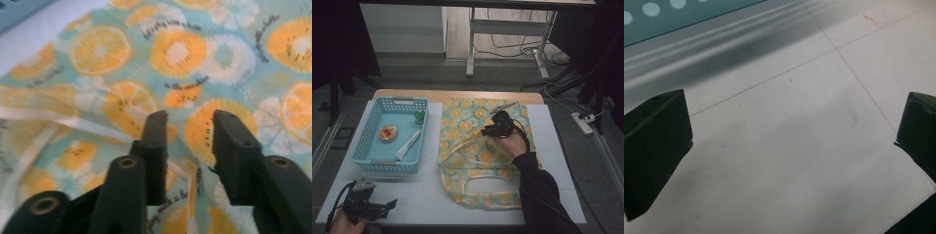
Q: For this photo, is the spot at (166, 21) or the fabric located at (278, 61) closer to the camera?
A: fabric located at (278, 61)
Q: Which sits in front relative to the camera, the spot at (250, 162) or the spot at (144, 71)?
A: spot at (250, 162)
Q: i need the depth for the spot at (129, 133)
[centimetres] Number only.
A: 15.6
